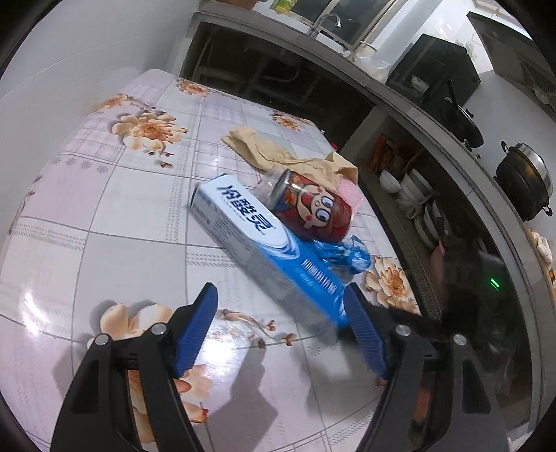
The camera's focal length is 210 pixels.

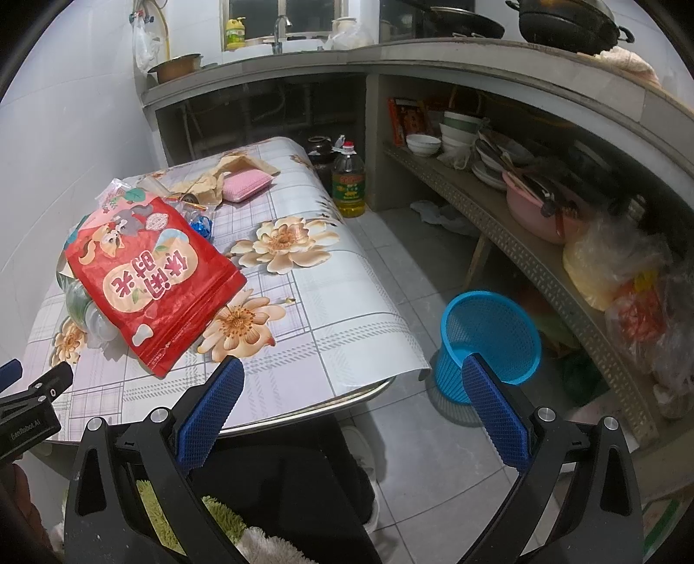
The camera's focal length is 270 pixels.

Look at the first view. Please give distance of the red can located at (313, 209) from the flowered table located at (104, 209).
Around 220 millimetres, point to point.

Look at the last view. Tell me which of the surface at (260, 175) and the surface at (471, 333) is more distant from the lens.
My answer is the surface at (471, 333).

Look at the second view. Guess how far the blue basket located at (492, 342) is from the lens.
Approximately 667 millimetres.

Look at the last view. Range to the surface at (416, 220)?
Looks like 1236 millimetres.

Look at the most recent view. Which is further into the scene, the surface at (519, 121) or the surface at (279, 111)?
It would be the surface at (279, 111).

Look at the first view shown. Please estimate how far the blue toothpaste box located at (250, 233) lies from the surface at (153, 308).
That's roughly 107 millimetres.

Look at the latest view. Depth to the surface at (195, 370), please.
It's 195 millimetres away.

